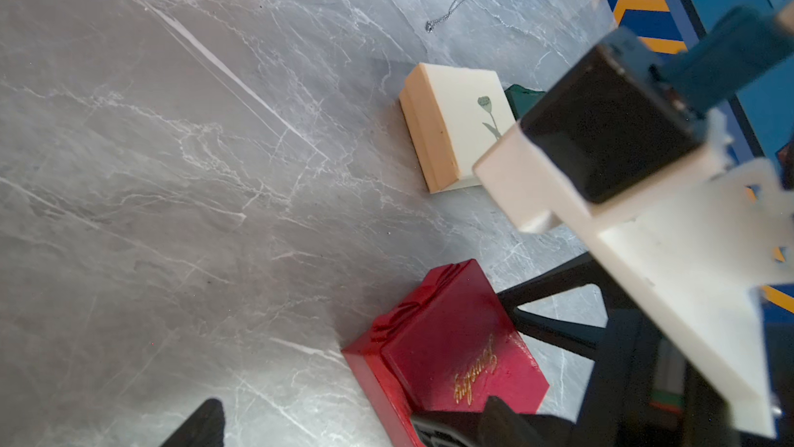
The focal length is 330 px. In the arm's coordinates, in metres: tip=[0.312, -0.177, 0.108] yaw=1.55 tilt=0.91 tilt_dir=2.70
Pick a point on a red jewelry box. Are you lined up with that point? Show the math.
Red jewelry box: pixel (384, 398)
Where the gripper would land if lowered straight down: (273, 386)
Offset right in the picture ≈ 0.051 m
Offset up in the picture ≈ -0.005 m
Picture right, in the arm's axes = (cos(yaw), sin(yaw)) = (cos(1.55), sin(1.55)) = (0.021, 1.000)
Picture up, in the arm's axes = (-sin(yaw), cos(yaw)) = (-1.000, 0.021)
Move = offset right × picture right + offset up × picture up = 0.051 × (0.021, 1.000) + (-0.005) × (-1.000, 0.021) = (0.006, 0.051) m
New position = tip + move = (0.312, -0.177) + (0.006, 0.051) = (0.318, -0.126) m
Distance to move = √(0.006² + 0.051²) = 0.051 m
Lined up (within 0.02 m)? 0.051 ≥ 0.02, so no
